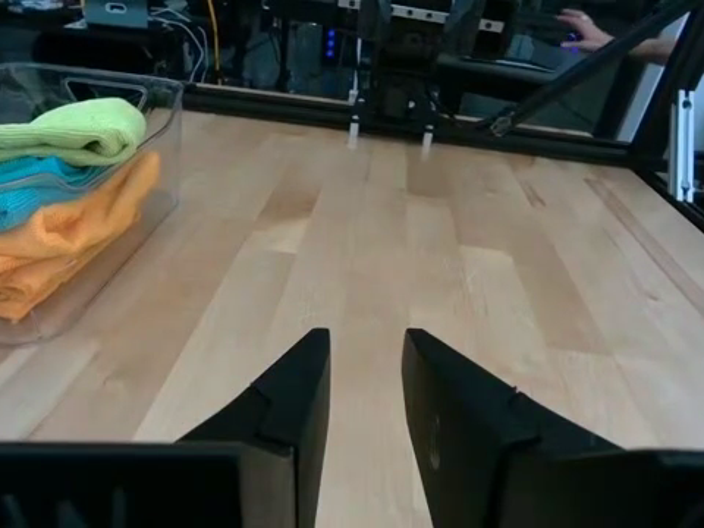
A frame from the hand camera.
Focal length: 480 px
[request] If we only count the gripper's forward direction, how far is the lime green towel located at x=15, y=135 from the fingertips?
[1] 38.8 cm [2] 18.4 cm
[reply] 2
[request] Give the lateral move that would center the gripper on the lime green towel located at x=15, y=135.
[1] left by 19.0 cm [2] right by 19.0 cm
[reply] 1
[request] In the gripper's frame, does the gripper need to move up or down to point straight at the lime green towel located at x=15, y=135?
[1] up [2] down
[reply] 1
